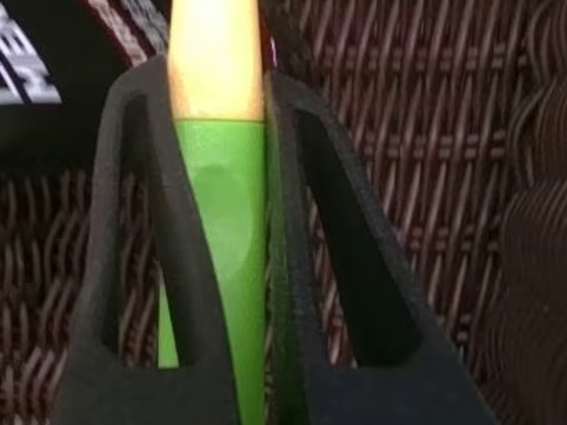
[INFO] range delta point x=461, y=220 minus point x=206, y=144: 9.9 centimetres
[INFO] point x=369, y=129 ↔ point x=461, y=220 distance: 3.2 centimetres
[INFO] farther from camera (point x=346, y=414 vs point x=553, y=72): point x=553, y=72
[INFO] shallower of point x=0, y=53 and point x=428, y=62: point x=0, y=53
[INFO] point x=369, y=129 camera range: 23.1 centimetres
